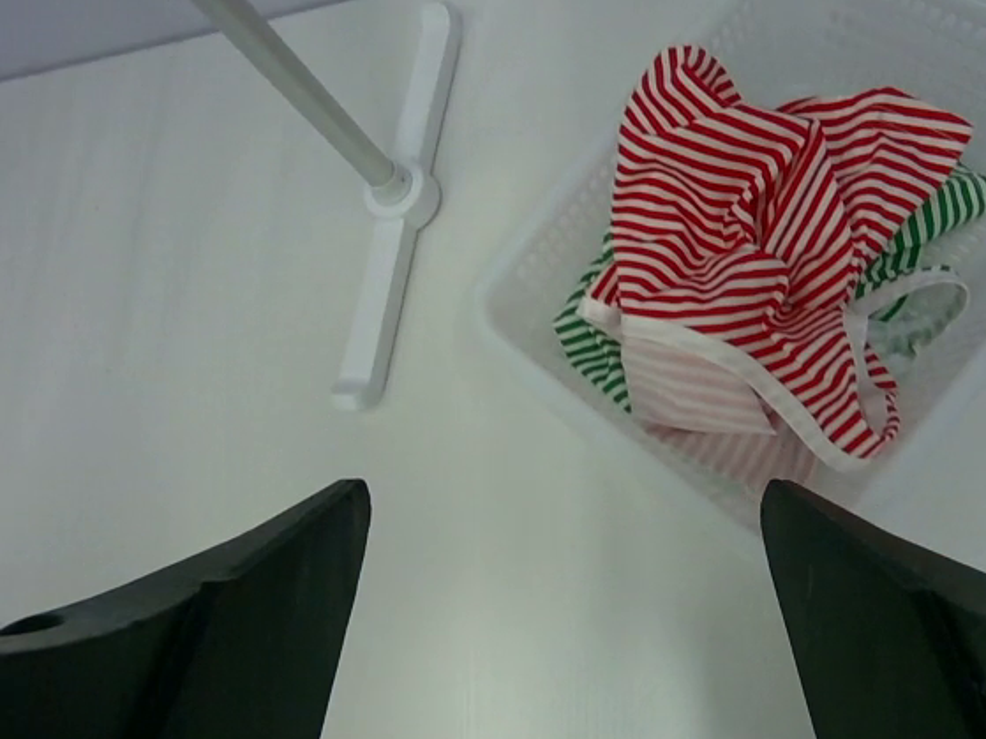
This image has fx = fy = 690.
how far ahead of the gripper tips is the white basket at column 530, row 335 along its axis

24.0 centimetres

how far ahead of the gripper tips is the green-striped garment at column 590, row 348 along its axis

25.1 centimetres

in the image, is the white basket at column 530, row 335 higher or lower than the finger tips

Higher

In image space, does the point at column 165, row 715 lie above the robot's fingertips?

No

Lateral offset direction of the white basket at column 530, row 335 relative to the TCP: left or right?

Left

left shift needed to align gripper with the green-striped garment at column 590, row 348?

No

